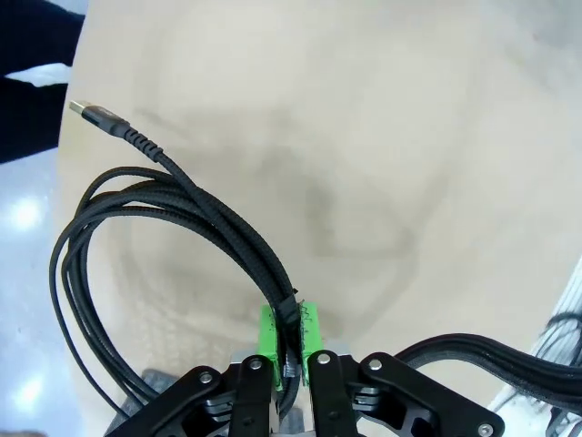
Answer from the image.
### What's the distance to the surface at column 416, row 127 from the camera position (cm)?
The surface at column 416, row 127 sits about 24.6 centimetres away.

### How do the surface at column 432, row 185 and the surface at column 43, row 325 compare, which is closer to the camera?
the surface at column 432, row 185

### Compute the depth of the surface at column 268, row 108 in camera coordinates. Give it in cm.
Estimated at 23.9 centimetres.

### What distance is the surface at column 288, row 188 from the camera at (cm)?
The surface at column 288, row 188 sits about 26.3 centimetres away.

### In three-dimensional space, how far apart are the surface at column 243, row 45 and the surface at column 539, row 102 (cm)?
Looks like 27.4 centimetres.

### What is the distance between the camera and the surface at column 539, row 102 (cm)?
I'd estimate 23.5 centimetres.

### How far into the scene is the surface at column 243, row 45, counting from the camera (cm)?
The depth is 22.0 centimetres.

